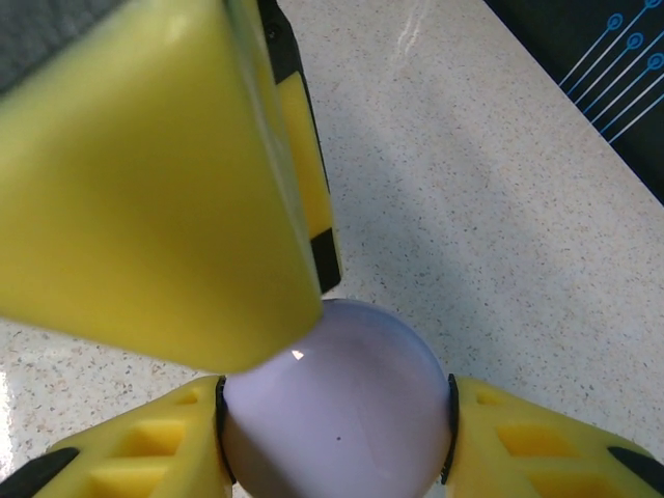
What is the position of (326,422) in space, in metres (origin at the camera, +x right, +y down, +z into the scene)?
(-0.001, 0.032, 0.075)

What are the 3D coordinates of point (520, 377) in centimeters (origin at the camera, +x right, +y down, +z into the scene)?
(15.4, 10.2, 33.3)

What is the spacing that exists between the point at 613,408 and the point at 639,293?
0.446ft

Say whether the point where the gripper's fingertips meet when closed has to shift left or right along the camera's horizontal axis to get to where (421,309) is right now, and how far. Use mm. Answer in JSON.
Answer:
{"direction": "right", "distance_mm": 73}

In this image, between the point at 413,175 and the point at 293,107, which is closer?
the point at 293,107

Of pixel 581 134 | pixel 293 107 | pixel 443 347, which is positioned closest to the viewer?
pixel 293 107

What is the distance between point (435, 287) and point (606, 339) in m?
0.170

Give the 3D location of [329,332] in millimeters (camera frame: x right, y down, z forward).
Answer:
(-1, 15, 79)

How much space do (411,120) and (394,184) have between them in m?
0.099

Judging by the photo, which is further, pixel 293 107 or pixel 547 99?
pixel 547 99

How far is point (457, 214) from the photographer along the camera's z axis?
403 mm

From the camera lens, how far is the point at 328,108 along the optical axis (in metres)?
0.435

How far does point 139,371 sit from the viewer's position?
0.272 m

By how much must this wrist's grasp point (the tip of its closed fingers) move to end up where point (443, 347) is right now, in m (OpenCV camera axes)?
(0.088, 0.042, 0.238)

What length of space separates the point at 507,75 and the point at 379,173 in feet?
0.939

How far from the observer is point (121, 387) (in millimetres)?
265

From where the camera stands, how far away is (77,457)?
0.060m

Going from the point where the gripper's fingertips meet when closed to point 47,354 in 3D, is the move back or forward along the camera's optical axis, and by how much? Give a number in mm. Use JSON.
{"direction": "forward", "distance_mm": 172}

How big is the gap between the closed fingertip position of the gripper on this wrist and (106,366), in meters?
0.237

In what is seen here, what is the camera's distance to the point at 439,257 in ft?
1.224

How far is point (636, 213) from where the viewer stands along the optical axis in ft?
1.529

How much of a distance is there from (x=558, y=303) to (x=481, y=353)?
0.104m

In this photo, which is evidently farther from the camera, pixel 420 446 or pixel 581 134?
pixel 581 134

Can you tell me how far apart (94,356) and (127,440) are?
0.803 ft

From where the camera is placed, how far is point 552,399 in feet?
1.080

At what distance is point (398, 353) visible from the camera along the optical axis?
0.259 ft

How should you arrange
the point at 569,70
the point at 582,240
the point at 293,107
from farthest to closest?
1. the point at 569,70
2. the point at 582,240
3. the point at 293,107
